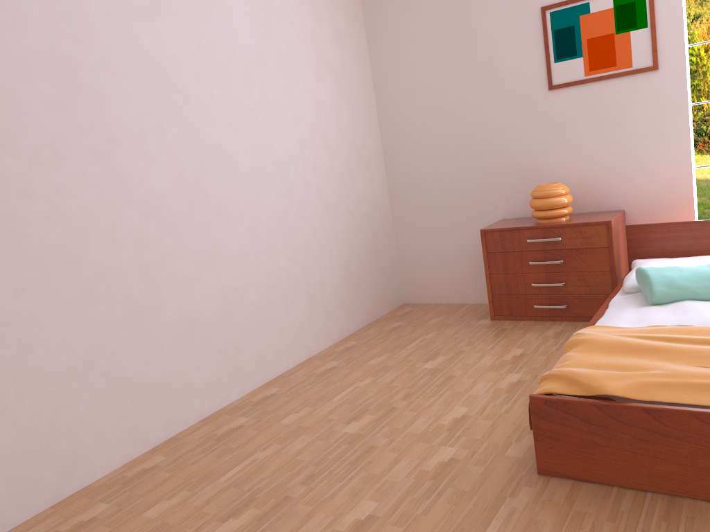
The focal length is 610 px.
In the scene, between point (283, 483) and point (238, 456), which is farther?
point (238, 456)

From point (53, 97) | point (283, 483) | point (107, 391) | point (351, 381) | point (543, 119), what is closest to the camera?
point (283, 483)

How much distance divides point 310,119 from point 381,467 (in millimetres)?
2411

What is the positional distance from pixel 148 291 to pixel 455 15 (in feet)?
9.19

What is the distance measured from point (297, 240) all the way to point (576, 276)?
1.73 m

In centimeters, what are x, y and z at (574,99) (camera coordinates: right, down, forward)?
(140, -106, 392)

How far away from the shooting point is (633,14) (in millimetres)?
3639

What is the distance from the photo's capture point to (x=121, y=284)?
280 centimetres

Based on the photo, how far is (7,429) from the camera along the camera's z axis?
2.36 m

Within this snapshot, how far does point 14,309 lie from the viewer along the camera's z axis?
2.40m

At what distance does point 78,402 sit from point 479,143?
9.96ft

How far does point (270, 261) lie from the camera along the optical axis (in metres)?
3.64

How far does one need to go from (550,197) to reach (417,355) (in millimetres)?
1288

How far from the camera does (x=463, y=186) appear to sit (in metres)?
4.46

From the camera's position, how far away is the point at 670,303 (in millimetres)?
2834

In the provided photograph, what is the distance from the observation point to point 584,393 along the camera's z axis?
81.8 inches

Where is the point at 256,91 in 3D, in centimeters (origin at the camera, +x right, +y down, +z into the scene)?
(-58, -102, 359)

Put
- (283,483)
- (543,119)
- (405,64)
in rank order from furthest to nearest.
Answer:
(405,64) → (543,119) → (283,483)

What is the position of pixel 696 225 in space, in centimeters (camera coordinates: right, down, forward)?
(194, -23, 349)

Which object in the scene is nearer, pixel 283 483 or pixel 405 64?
pixel 283 483

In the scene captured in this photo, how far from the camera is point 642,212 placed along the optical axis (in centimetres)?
386

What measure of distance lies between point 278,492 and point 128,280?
1.20 m

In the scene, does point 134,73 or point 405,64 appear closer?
point 134,73
